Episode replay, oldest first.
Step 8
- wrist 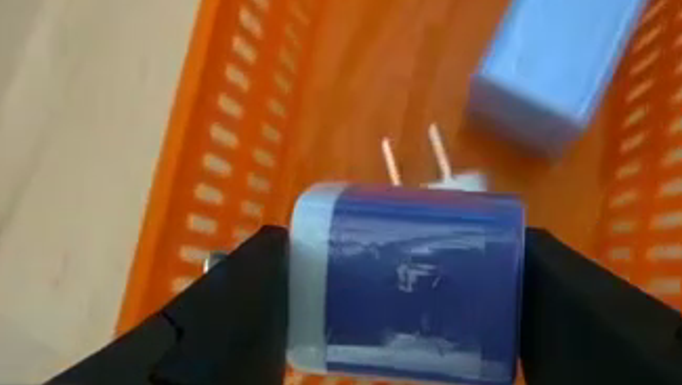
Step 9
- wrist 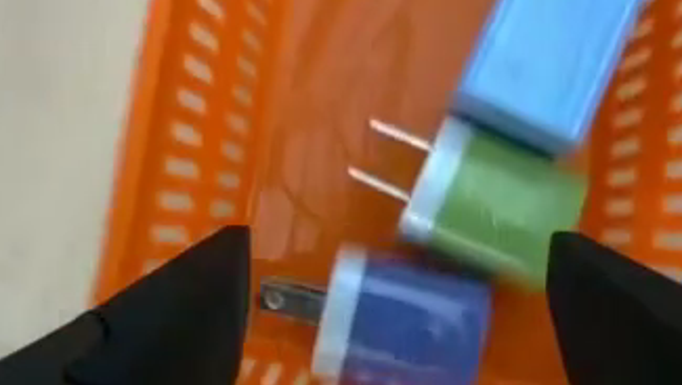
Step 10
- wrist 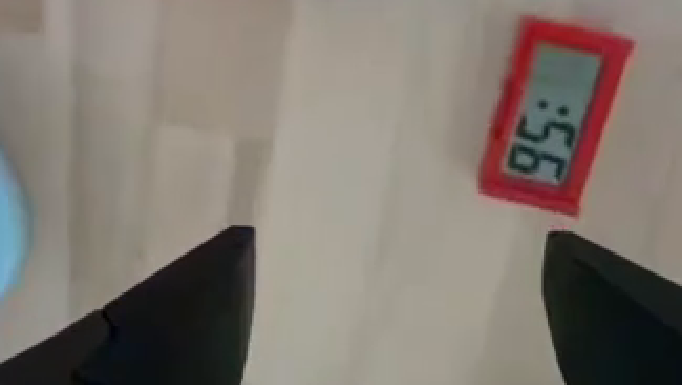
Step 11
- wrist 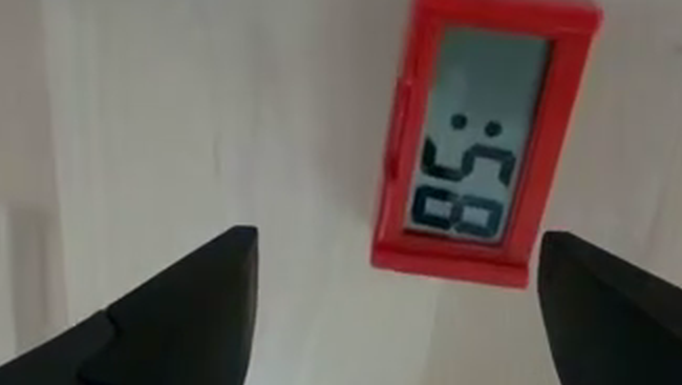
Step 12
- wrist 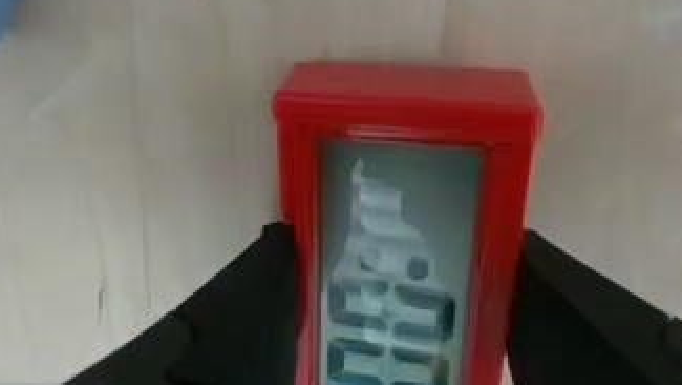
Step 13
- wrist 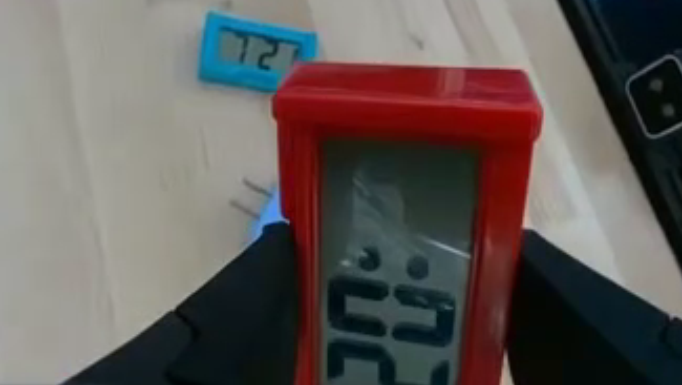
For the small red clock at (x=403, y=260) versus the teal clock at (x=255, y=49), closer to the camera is the small red clock.
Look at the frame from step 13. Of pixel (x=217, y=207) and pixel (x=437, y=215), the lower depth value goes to pixel (x=437, y=215).
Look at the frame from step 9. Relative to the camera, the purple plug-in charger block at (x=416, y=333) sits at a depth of 145 mm.
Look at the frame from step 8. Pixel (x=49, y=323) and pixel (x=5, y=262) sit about 24 mm from each other.
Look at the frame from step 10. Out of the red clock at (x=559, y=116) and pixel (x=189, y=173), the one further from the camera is pixel (x=189, y=173).
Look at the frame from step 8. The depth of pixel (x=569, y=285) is 85 mm.
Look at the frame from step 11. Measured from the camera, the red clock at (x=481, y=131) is 138 mm away.
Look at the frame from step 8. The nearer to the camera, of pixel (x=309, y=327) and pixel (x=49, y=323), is pixel (x=309, y=327).
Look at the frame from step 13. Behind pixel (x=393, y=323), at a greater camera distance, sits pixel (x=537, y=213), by 301 mm.
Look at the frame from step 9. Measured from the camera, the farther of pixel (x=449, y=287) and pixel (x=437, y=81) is pixel (x=437, y=81).
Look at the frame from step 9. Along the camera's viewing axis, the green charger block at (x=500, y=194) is 143 mm out.
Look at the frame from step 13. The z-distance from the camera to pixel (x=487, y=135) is 88 mm.
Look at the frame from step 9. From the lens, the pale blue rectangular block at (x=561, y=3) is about 130 mm away.
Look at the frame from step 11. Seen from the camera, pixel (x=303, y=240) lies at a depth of 165 mm.
